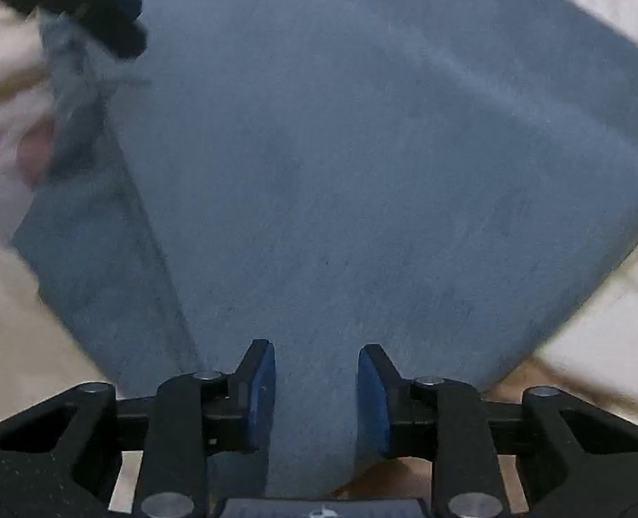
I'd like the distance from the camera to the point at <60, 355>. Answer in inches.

around 8.2 inches

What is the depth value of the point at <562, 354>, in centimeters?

around 18.5 centimeters

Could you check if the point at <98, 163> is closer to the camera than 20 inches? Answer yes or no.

yes

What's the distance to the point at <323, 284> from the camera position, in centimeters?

around 19.6 centimeters

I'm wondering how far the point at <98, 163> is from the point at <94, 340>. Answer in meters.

around 0.082 meters

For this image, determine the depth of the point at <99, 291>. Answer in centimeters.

around 18.9 centimeters

